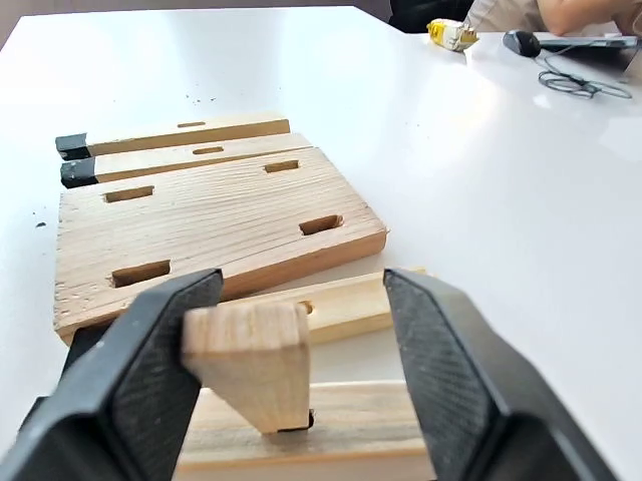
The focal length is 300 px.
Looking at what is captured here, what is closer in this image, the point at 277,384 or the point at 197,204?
the point at 277,384

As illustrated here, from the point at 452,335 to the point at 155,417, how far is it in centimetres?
6.2

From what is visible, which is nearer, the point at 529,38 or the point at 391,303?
the point at 391,303

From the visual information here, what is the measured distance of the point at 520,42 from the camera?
2.083 ft

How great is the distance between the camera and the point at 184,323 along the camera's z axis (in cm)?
7.2

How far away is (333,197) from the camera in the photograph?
238mm

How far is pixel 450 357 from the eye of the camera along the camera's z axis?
6.1 centimetres

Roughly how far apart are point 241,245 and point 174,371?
0.136m

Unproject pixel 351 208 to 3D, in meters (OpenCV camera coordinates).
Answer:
(0.027, -0.037, 0.230)

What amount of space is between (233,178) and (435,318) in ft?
0.691

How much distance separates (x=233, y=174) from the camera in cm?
24.5

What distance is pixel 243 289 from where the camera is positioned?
19.4 cm

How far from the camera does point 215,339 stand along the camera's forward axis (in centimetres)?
6.8

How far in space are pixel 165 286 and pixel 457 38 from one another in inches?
30.19

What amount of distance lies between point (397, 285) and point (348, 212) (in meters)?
0.145

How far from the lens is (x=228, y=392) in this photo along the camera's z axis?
84 millimetres

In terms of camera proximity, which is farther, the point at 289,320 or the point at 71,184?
the point at 71,184

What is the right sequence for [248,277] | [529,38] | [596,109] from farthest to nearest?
[529,38]
[596,109]
[248,277]

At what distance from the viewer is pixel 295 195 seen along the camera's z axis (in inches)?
9.28

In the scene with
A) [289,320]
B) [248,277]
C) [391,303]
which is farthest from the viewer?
[248,277]

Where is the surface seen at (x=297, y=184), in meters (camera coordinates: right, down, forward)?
(-0.015, -0.059, 0.244)

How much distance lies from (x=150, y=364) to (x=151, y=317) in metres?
0.010

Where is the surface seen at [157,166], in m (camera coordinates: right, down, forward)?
(-0.127, -0.073, 0.246)
